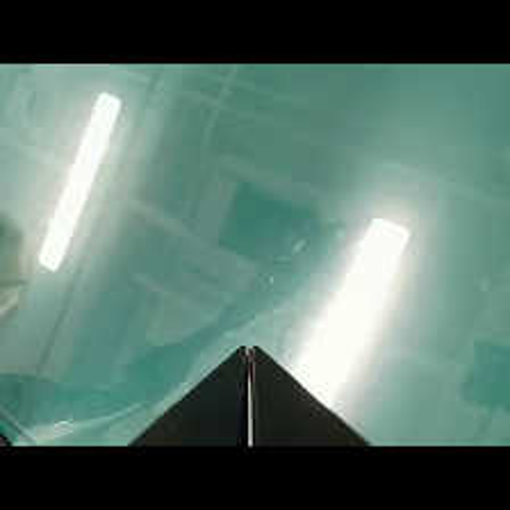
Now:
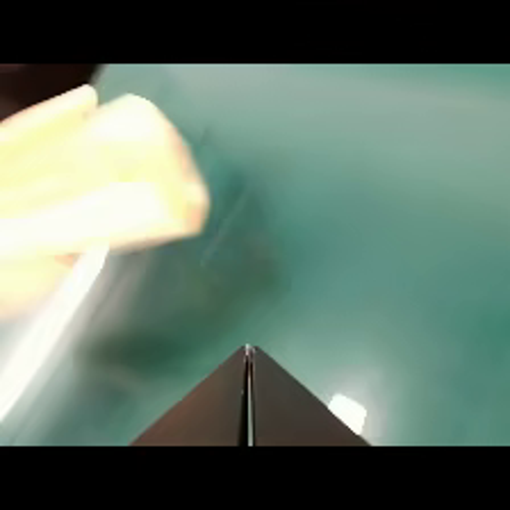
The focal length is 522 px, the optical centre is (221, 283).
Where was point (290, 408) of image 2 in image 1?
on the gripper
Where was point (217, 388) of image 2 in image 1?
on the gripper
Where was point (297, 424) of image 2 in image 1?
on the gripper
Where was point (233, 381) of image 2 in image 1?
on the gripper
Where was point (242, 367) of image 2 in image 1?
on the gripper
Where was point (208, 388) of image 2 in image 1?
on the gripper
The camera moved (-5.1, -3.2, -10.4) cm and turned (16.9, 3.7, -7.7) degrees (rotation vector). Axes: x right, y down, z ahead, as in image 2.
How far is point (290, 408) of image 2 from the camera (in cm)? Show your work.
Same point in image 1: it moves with the camera, so can't triangulate
Estimated depth ≈ 11.9 cm
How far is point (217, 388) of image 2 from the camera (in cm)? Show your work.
Same point in image 1: it moves with the camera, so can't triangulate
Estimated depth ≈ 13.2 cm
